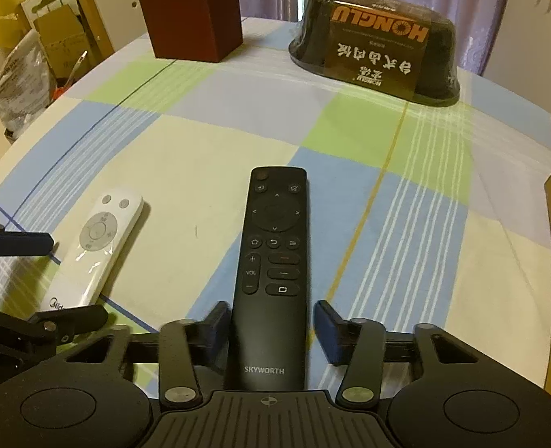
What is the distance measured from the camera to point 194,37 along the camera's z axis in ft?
0.99

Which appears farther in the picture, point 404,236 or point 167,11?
point 167,11

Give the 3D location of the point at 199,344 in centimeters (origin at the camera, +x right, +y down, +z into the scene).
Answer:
(-2.4, 3.9, 9.1)

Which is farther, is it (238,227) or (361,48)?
(361,48)

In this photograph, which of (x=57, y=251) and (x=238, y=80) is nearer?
(x=57, y=251)

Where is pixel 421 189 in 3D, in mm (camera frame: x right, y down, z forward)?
(112, -27, 213)

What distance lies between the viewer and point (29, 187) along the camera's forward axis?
0.23 m

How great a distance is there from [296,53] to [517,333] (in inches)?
13.49

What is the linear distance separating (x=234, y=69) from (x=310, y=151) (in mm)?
163

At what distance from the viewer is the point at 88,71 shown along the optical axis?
2.613ft

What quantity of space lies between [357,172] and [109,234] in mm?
183

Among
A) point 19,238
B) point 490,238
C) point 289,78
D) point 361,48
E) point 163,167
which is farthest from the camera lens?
point 289,78

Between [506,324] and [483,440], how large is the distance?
16.6 centimetres

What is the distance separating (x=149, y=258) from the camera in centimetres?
18.6

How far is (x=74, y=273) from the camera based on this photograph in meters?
0.17

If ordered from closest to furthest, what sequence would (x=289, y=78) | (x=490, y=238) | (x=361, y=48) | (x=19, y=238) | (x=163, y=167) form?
(x=19, y=238) < (x=490, y=238) < (x=163, y=167) < (x=361, y=48) < (x=289, y=78)

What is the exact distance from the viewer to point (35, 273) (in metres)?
0.18

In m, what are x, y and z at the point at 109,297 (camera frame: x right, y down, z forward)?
(-0.107, 0.047, 0.171)

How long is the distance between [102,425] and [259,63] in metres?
0.36

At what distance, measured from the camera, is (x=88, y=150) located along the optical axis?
251 mm

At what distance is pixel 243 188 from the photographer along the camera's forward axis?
0.709 ft

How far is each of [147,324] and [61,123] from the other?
28.4 centimetres

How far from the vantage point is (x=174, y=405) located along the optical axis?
0.05 meters
